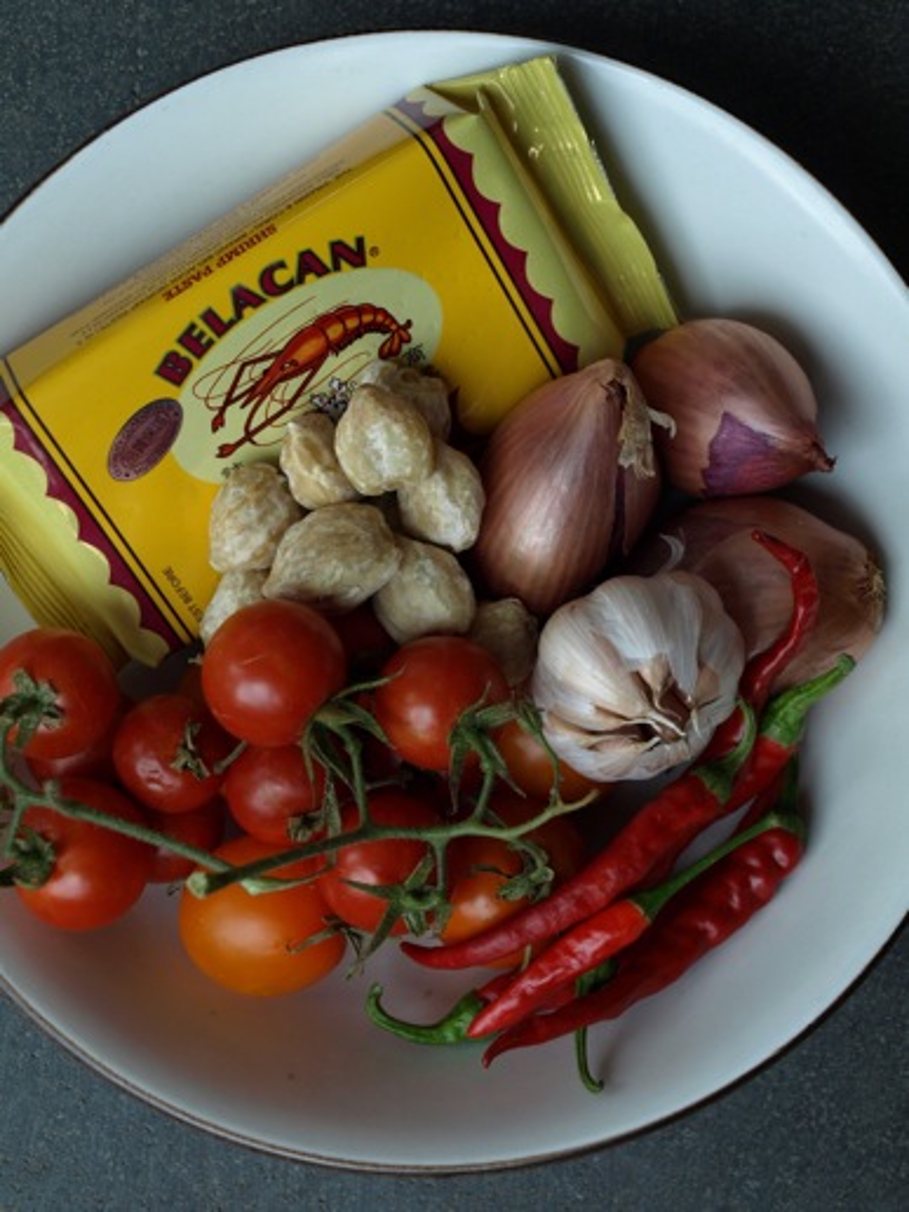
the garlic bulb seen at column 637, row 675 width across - 4.7 centimeters
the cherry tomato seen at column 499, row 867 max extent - 3.7 centimeters
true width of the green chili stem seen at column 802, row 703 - 0.7 centimeters
